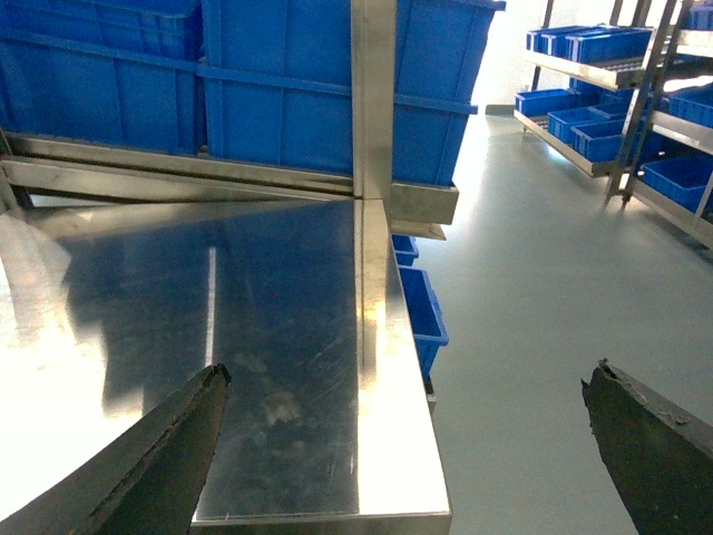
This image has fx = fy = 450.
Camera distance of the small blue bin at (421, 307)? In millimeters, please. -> around 1261 millimeters
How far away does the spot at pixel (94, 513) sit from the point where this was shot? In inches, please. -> around 2.5 inches
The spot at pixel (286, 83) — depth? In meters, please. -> around 0.729 meters
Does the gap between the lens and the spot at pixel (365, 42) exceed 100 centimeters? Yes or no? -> no
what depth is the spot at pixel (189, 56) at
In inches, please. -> around 30.7 inches
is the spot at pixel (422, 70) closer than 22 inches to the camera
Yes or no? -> no
